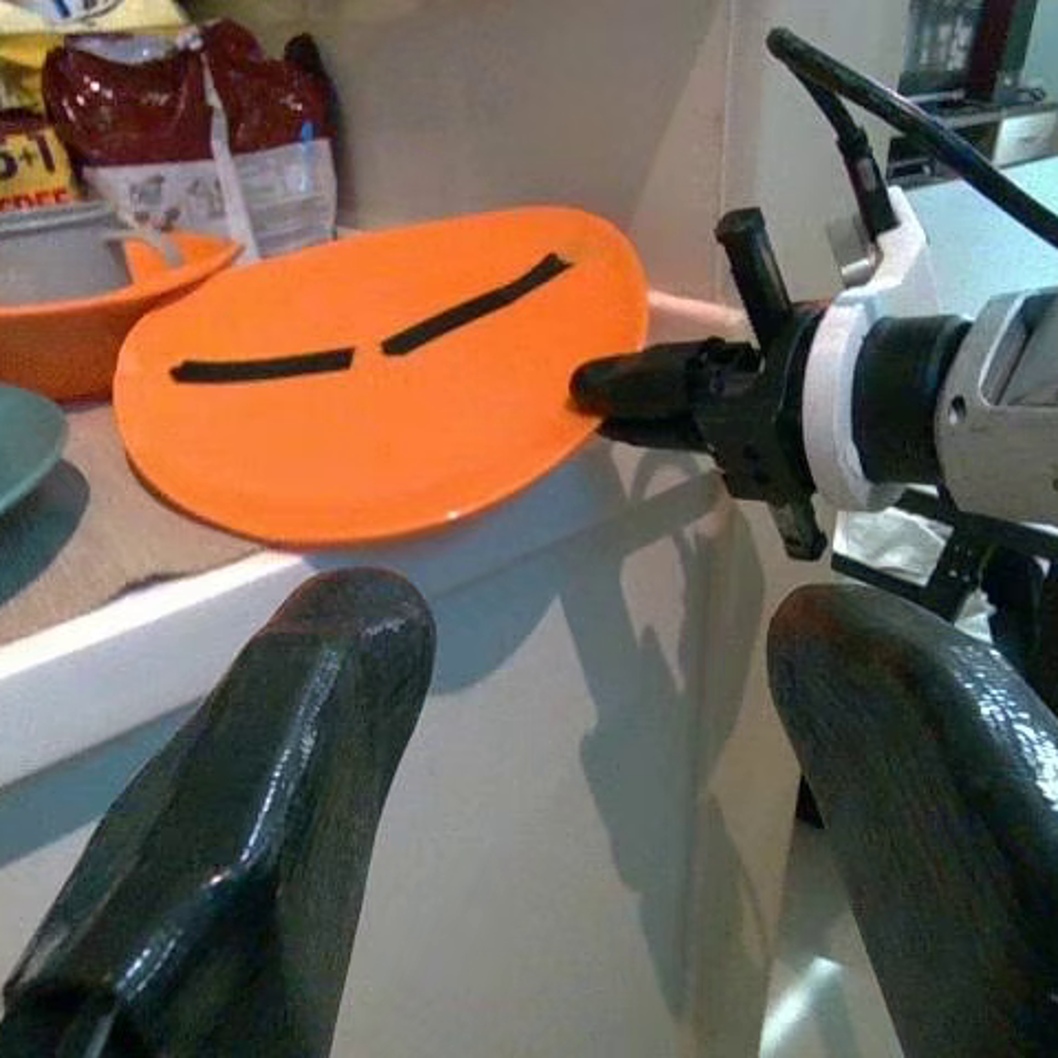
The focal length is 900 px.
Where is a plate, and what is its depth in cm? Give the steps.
Pixel: (393, 428)
Opposite edges: (129, 449), (645, 320)
Size in pixels = √((645 - 129)² + (449 - 320)²) = 532 px
Actual size ≈ 20.2 cm
Distance from the camera = focal length · actual size / size in pixels = 900 · 20.2 / 532 = 34.2 cm
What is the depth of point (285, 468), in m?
0.330
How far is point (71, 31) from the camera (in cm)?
60.3
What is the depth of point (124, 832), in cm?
6.3
